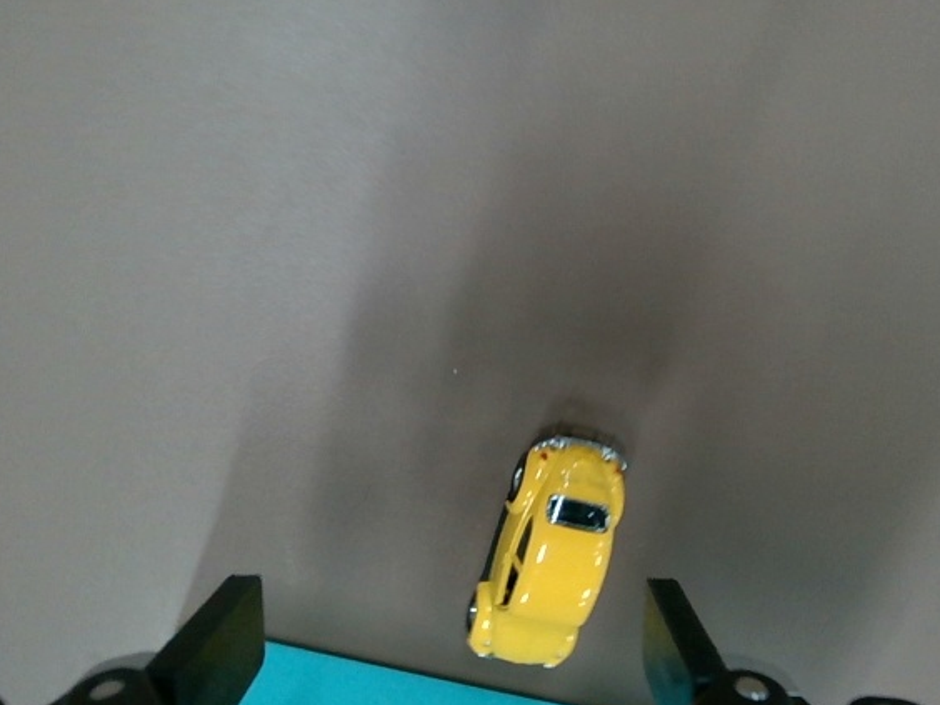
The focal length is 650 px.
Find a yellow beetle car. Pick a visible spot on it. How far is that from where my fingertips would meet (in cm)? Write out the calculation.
Where the fingertips would meet: pixel (456, 591), depth ~ 16.4 cm
Yellow beetle car: pixel (550, 549), depth ~ 25.6 cm
Ahead = object depth - fingertip depth = 25.6 - 16.4 = 9.2 cm
Right of the fingertips ~ 3.2 cm
Down from the fingertips ~ 1.8 cm
Total distance = sqrt(ahead**2 + right**2 + down**2) = sqrt(9.2**2 + 3.2**2 + 1.8**2) = 9.9 cm
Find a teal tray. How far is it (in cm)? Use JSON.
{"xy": [394, 699], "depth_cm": 28.1}
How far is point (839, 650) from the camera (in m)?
0.330
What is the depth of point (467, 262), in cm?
25.5
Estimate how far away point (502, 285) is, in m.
0.259
